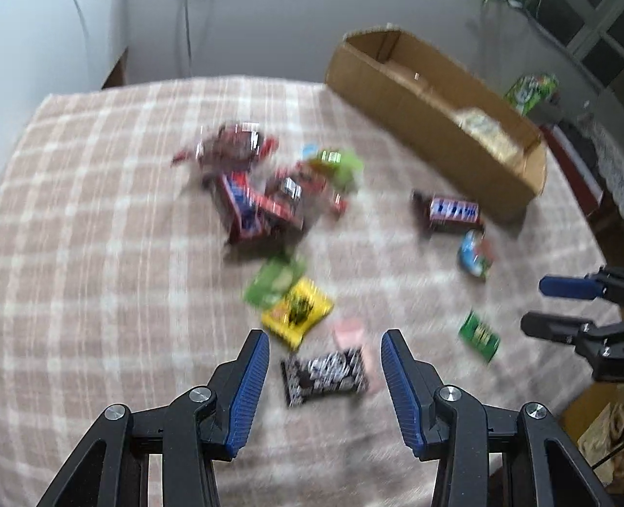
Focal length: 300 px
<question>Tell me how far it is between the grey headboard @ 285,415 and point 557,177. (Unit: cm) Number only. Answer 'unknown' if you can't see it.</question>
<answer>unknown</answer>
